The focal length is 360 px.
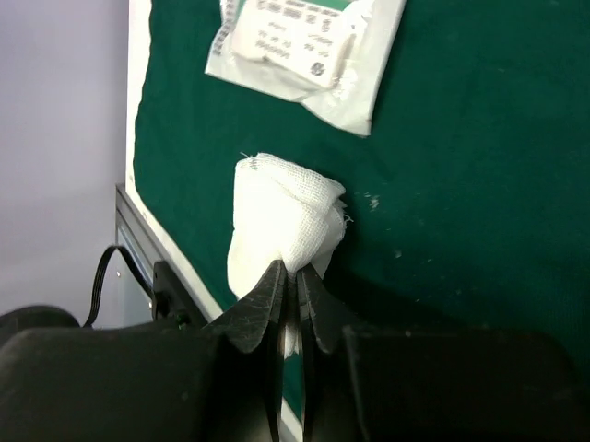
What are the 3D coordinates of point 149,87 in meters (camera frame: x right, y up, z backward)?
(-0.126, 0.116, -0.317)

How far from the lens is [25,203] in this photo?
0.446 meters

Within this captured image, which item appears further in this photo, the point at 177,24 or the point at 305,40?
the point at 177,24

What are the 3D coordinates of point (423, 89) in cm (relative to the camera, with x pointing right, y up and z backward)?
(4.0, 4.0, -11.1)

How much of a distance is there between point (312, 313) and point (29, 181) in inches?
19.05

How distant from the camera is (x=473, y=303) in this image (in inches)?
4.13

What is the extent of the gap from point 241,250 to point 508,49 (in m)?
0.120

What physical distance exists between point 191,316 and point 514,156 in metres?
0.257

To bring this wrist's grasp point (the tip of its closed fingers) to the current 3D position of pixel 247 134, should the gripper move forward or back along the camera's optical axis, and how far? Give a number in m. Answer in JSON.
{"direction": "forward", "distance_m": 0.048}

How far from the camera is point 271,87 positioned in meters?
0.174

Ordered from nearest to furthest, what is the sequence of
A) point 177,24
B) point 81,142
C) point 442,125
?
point 442,125
point 177,24
point 81,142

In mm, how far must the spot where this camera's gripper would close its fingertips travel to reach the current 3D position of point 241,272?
26

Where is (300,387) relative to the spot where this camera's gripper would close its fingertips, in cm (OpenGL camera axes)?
(0.7, -6.2, -2.4)

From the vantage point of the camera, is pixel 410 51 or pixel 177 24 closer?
pixel 410 51

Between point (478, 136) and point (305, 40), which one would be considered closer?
point (478, 136)

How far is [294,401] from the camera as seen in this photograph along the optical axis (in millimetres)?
178

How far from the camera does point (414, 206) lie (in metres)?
0.117

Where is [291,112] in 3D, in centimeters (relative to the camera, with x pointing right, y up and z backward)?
(-0.1, 4.9, -16.5)

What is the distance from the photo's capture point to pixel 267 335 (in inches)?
3.07

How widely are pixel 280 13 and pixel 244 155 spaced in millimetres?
73

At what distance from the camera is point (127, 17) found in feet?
1.376

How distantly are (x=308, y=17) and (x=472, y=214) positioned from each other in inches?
4.03

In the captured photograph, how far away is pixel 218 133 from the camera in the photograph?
8.88 inches

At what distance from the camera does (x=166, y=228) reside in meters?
0.309

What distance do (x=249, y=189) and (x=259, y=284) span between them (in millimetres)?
52

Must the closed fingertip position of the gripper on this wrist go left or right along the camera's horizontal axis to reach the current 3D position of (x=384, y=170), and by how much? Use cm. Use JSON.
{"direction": "right", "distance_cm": 3.5}

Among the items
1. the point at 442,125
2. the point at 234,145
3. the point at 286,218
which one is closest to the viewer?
the point at 442,125
